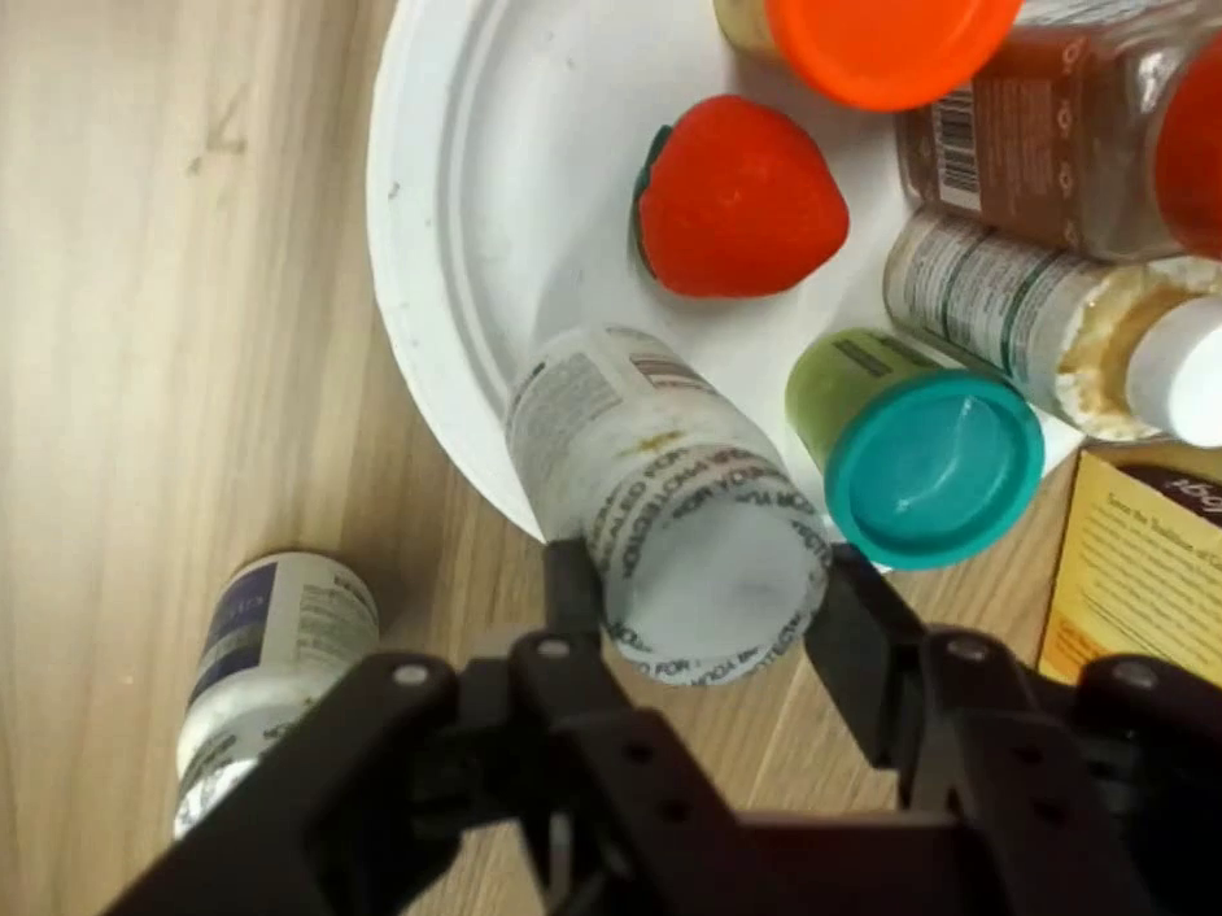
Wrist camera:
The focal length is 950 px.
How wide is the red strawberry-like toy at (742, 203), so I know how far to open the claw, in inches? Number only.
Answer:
1.7
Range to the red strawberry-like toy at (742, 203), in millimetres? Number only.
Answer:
200
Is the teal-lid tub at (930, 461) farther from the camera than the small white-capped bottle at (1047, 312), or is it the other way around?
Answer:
teal-lid tub
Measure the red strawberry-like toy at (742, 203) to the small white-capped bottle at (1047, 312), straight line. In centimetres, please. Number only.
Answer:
6.6
